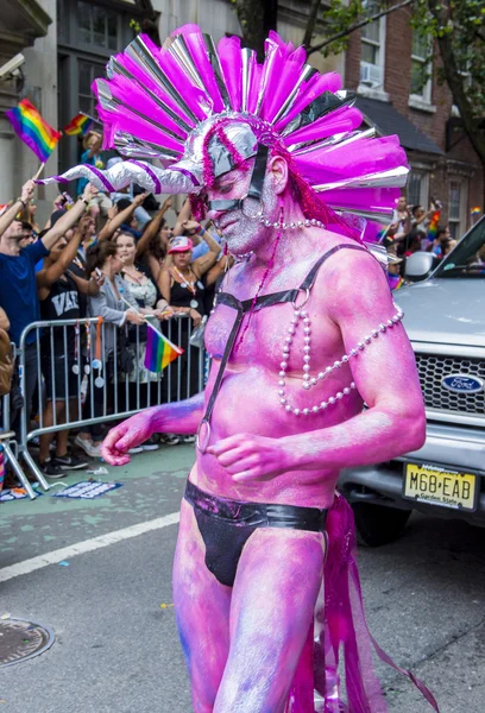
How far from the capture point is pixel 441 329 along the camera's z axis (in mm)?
4520

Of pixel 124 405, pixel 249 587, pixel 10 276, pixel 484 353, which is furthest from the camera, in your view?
pixel 124 405

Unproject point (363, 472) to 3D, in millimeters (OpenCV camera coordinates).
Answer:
(623, 598, 4484)

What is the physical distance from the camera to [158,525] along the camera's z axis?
5.60 m

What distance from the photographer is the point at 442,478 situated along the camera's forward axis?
4254mm

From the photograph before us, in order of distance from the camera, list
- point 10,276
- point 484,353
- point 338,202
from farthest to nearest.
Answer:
1. point 10,276
2. point 484,353
3. point 338,202

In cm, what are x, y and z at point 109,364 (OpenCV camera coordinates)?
(-116, 7, 760)

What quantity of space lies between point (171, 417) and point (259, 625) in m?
0.71

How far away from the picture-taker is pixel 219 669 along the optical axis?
2258 mm

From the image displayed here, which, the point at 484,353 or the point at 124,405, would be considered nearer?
the point at 484,353

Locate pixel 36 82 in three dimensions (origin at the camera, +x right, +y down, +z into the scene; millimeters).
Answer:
(-2737, -3636, 11523)

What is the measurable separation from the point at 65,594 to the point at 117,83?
294 centimetres

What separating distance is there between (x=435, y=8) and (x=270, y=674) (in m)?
13.4

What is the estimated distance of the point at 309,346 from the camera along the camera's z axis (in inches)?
83.2

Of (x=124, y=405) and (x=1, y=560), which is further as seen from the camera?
(x=124, y=405)

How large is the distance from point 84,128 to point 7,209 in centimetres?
504

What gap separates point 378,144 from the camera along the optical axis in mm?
2449

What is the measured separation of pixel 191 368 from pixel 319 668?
6.37m

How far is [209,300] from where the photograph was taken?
8.94m

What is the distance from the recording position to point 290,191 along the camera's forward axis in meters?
2.26

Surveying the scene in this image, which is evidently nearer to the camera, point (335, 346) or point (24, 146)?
point (335, 346)

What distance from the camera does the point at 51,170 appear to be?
1183 cm

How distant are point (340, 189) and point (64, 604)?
2.89 meters
